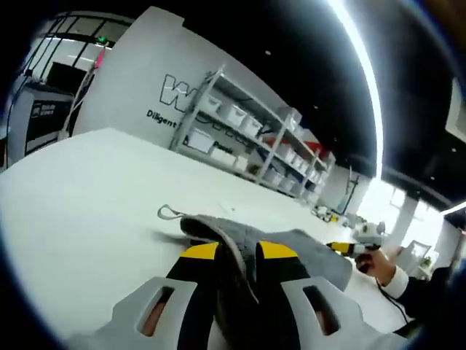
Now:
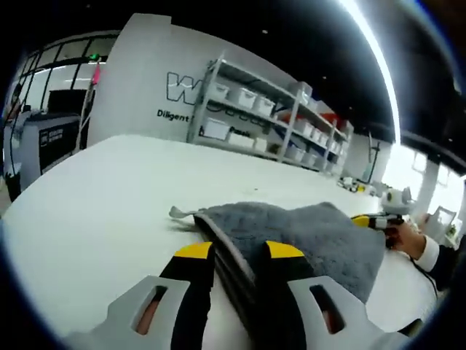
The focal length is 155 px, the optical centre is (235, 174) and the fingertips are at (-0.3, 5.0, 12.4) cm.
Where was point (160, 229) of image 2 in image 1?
[145, 234]
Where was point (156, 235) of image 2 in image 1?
[142, 241]
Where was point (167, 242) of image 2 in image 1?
[152, 249]
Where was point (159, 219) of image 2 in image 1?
[144, 225]
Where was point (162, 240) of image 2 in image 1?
[147, 247]
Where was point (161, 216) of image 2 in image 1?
[146, 223]
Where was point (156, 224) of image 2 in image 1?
[142, 230]
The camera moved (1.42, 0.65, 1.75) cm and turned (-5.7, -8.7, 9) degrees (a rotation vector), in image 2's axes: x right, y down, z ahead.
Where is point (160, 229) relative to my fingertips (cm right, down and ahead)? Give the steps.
In image 1: (145, 234)
Lens distortion: too large to triangulate
Depth by eye: about 16.0 cm
Right of the camera: about -8.9 cm
Down from the camera: about 6.4 cm
From the fingertips = (right, down, depth) - fingertips = (-8.9, 6.4, 16.0) - (-0.3, 5.0, 12.4) = (-8.6, 1.4, 3.6) cm
Between the fingers? no
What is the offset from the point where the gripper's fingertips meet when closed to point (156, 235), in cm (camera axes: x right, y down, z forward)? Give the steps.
In image 1: (142, 241)
Lens distortion: too large to triangulate
Depth by eye: about 14.8 cm
Right of the camera: about -8.8 cm
Down from the camera: about 6.7 cm
From the fingertips = (right, down, depth) - fingertips = (-8.8, 6.7, 14.8) - (-0.3, 5.0, 12.4) = (-8.5, 1.7, 2.4) cm
Between the fingers? no
